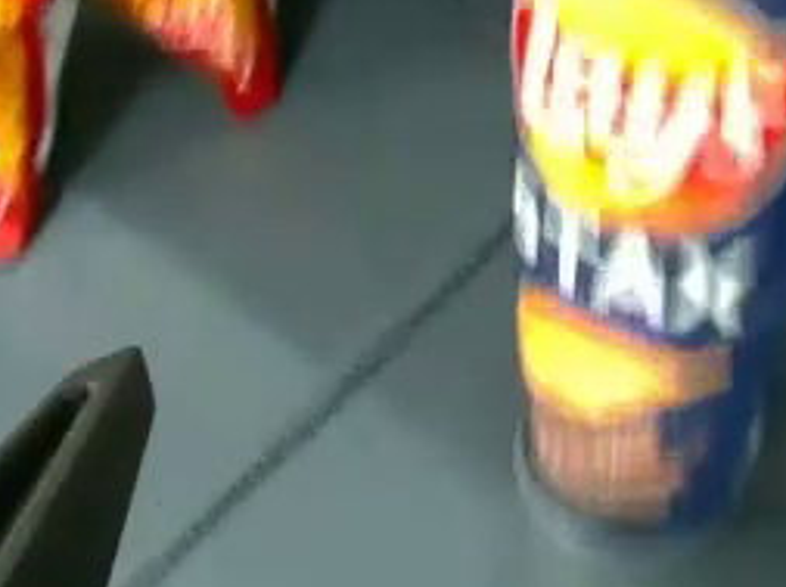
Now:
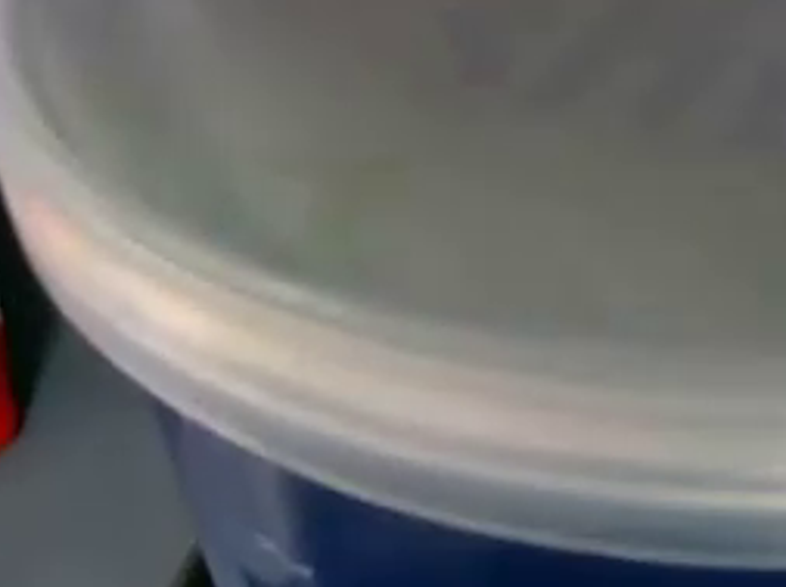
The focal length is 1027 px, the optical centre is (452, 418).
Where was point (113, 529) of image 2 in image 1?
[344, 184]
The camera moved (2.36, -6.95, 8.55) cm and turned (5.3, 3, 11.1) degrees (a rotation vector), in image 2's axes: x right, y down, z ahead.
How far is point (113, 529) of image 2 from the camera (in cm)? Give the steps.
Same point in image 1: (344, 184)
Lens distortion: small
Without the rotation = (344, 184) rotated by (-5.3, -3, -11.1) degrees = (258, 310)
Shift in y = 310 - 529 = -219 px
Pixels from centre = 310 - 418 = -108 px
Depth = (focal length * move down - pixels from centre * move ahead) / shift = (1027 * (-6.95) - (-108) * 8.55) / (-219) = (-7137.65 - (-923.4)) / (-219) = -6214.25 / (-219) = 28.4 cm
